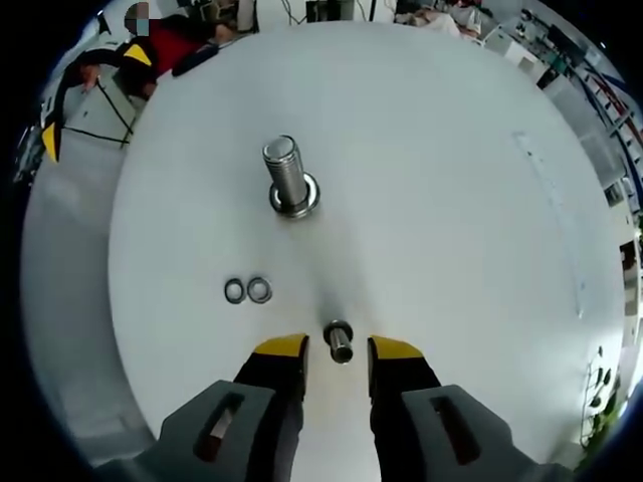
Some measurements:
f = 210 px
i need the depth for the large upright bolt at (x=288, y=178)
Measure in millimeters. about 111 mm
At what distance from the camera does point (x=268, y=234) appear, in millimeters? about 154 mm
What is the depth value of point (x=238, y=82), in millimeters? about 210 mm
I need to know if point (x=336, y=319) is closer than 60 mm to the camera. nope
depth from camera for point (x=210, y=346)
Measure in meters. about 0.132 m
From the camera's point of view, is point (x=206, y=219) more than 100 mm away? yep
